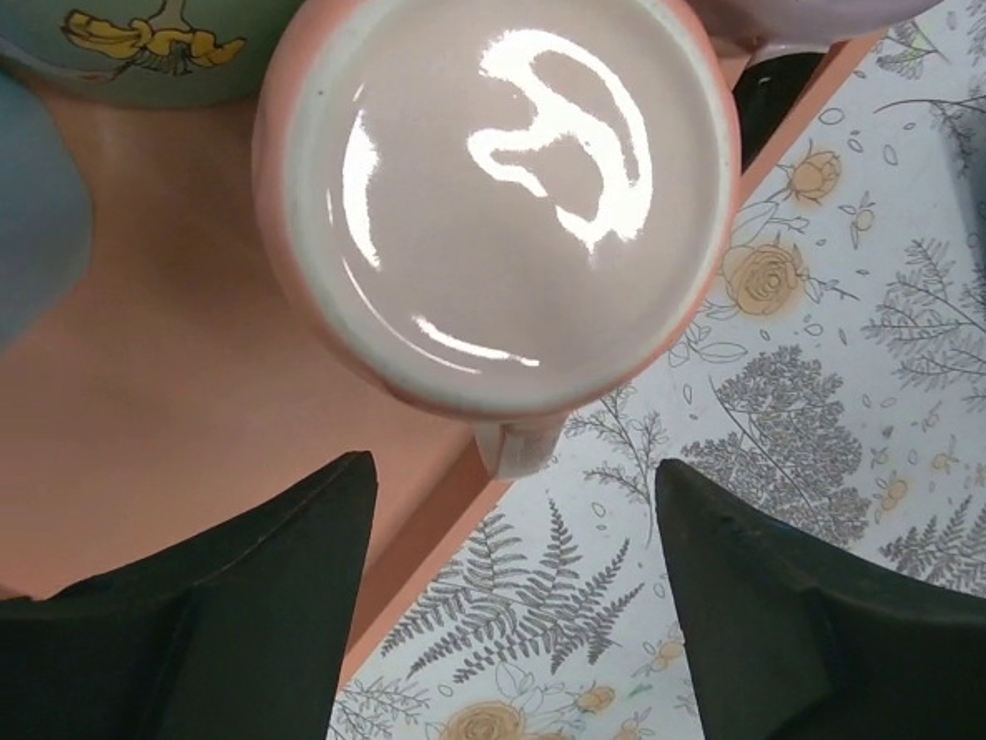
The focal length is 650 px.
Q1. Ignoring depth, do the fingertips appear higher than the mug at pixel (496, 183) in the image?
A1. No.

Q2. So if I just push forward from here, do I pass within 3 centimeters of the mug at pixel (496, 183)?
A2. No.

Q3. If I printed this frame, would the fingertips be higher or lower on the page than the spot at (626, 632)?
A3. Higher.

